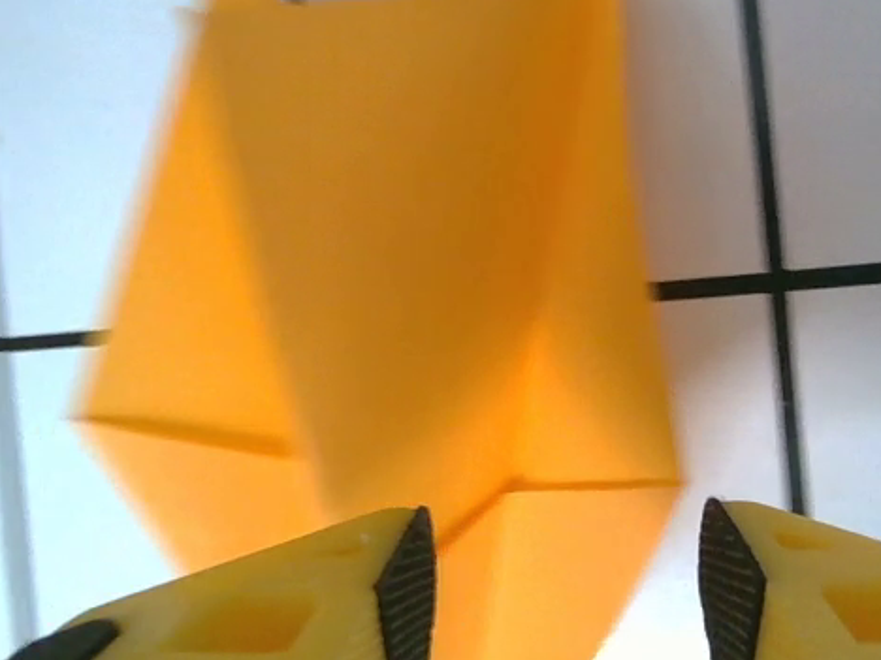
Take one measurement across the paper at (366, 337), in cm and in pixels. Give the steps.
True size ≈ 10.8 cm
Endpoints: (104, 344), (657, 331)
Size in pixels = √((657 - 104)² + (344 - 331)²) = 553 px
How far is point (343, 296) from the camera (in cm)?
12.5
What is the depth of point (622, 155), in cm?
14.8
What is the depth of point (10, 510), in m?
0.199
